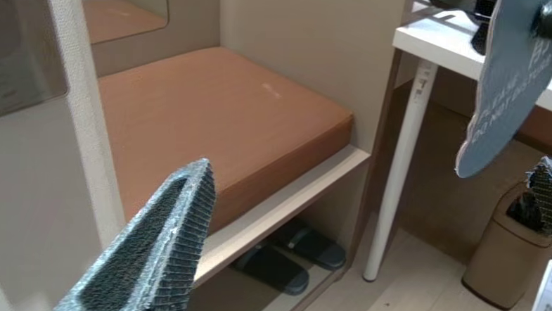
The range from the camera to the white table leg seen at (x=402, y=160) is 1015 mm.
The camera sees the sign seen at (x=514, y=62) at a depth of 164 mm.
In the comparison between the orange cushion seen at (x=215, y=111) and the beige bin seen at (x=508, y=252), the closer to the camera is the orange cushion.
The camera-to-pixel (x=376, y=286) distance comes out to 1241 mm.
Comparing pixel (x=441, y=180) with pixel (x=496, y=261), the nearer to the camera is pixel (x=496, y=261).
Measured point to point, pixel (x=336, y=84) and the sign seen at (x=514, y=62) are 874 mm apart.
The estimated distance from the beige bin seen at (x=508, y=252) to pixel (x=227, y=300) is 724 mm.
